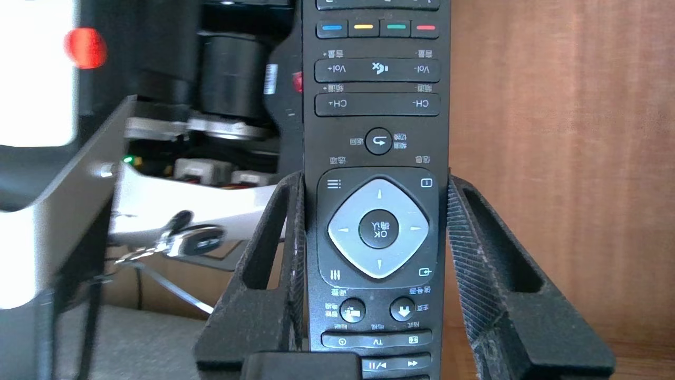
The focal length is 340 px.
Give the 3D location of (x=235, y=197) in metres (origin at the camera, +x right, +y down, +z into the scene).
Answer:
(-0.156, 0.006, 0.513)

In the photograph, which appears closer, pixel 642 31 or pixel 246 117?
pixel 642 31

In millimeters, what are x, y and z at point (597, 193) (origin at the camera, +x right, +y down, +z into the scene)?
(169, 0, 218)

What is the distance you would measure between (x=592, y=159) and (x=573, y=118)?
2.9 centimetres

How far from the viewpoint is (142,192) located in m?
0.521

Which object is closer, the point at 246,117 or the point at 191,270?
the point at 246,117

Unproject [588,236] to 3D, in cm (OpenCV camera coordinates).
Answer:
(16.5, 2.8, 22.1)

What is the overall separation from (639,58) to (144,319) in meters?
0.834

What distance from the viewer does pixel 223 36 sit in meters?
0.520

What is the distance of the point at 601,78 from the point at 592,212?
0.284 feet

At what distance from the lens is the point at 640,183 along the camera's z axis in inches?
8.37

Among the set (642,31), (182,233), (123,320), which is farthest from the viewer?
(123,320)

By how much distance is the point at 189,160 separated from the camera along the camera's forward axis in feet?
1.911

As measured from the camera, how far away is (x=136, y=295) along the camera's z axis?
859 millimetres

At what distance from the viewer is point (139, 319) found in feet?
2.267

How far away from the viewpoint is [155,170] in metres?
0.582

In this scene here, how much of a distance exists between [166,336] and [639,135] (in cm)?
73.4

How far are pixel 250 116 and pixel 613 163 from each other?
0.469 meters

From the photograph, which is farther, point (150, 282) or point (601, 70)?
point (150, 282)

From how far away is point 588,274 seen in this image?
0.223 meters

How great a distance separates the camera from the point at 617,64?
0.690 ft

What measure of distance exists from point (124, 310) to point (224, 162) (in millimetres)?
421

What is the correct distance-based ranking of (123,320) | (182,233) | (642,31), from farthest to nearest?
1. (123,320)
2. (182,233)
3. (642,31)
